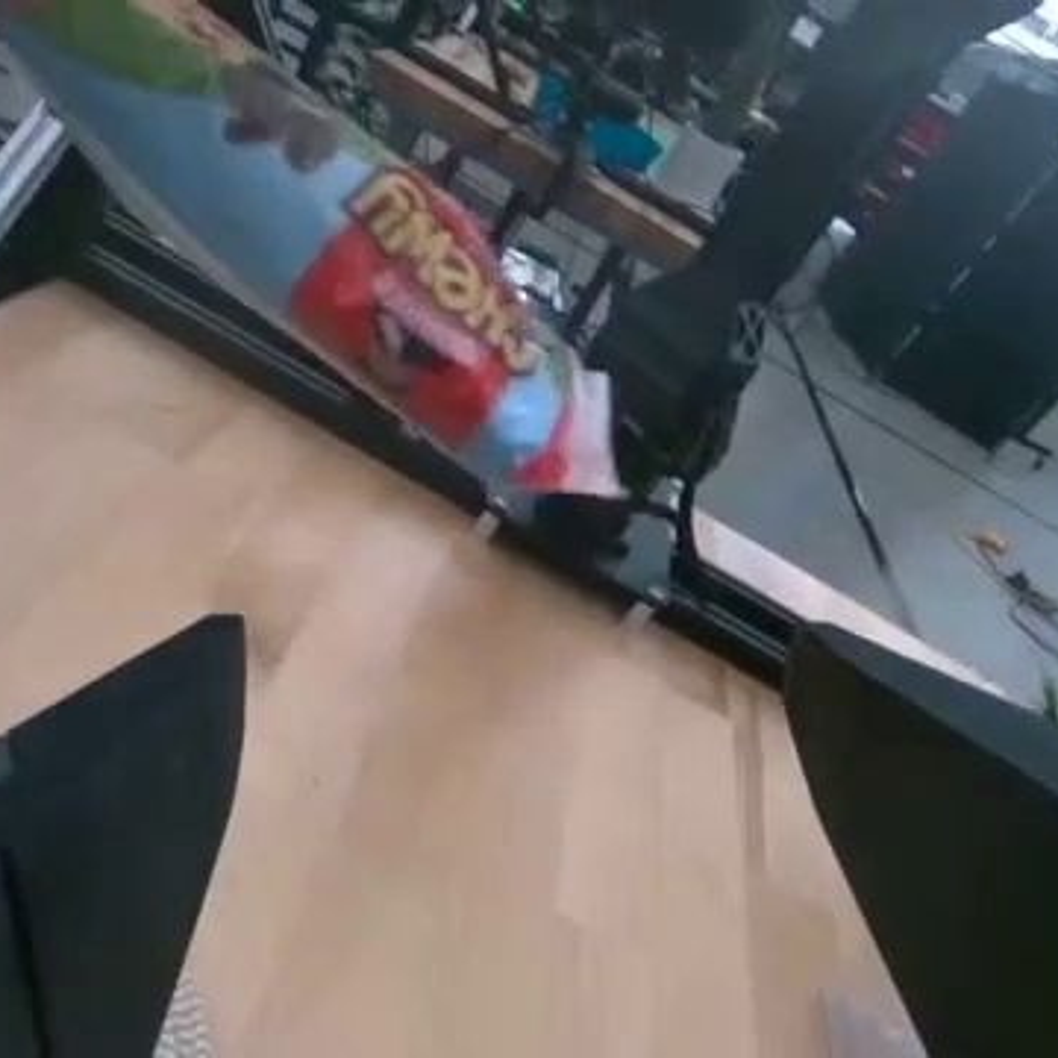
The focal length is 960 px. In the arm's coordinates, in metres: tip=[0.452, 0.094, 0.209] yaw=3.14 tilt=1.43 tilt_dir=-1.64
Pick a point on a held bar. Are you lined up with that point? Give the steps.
Held bar: at (433, 295)
Spot straight below the gripper: below the picture
Offset right in the picture ≈ -0.024 m
Offset up in the picture ≈ 0.041 m
Picture right, in the arm's axes = (cos(yaw), sin(yaw)) = (cos(3.14), sin(3.14)) = (-1.000, 0.002)
Picture up, in the arm's axes = (-sin(yaw), cos(yaw)) = (-0.002, -1.000)
Move = offset right × picture right + offset up × picture up = -0.024 × (-1.000, 0.002) + 0.041 × (-0.002, -1.000) = (0.024, -0.041) m
Goal = tip + move = (0.452, 0.094) + (0.024, -0.041) = (0.476, 0.053) m
Length of the move = √(0.024² + (-0.041)²) = 0.048 m
Lined up (within 0.02 m)? 0.048 ≥ 0.02, so no
